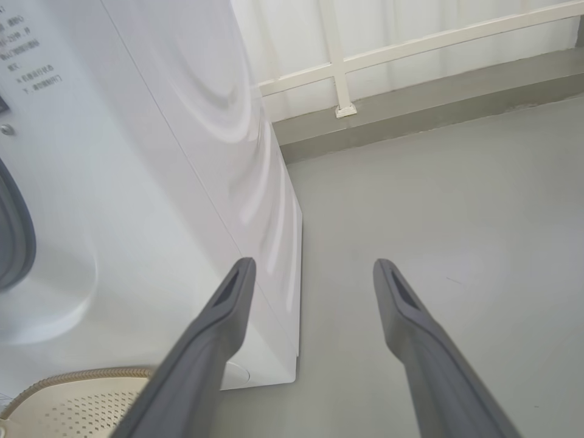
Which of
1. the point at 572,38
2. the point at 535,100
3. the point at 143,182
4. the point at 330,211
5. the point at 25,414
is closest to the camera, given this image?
the point at 143,182

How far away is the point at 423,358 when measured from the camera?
67mm

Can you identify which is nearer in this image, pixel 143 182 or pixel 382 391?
pixel 143 182

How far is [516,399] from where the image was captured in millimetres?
348

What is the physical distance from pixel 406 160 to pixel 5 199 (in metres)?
0.86

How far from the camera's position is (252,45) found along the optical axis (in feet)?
3.42

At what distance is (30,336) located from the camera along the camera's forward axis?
382mm

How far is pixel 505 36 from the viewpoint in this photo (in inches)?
40.05

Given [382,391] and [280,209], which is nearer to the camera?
[382,391]

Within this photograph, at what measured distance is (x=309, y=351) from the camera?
1.619 feet

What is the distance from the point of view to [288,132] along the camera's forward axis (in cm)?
113.2

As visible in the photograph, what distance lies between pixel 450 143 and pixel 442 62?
0.41 meters

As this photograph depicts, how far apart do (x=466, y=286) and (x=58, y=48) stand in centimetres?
58.6

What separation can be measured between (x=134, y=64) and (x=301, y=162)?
0.87m

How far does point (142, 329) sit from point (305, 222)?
49.9cm

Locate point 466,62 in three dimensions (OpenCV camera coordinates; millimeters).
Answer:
(630, -564, 1080)

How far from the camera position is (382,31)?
99.6cm

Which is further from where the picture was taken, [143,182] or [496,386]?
[496,386]

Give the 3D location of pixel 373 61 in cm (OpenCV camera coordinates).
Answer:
(26.7, -52.1, 101.3)

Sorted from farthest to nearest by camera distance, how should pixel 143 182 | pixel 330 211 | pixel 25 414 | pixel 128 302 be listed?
pixel 330 211 → pixel 25 414 → pixel 128 302 → pixel 143 182

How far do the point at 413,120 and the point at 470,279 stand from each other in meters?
0.64

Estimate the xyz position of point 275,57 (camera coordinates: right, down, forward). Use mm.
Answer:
(-58, -552, 1068)

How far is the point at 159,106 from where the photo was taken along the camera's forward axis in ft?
0.82
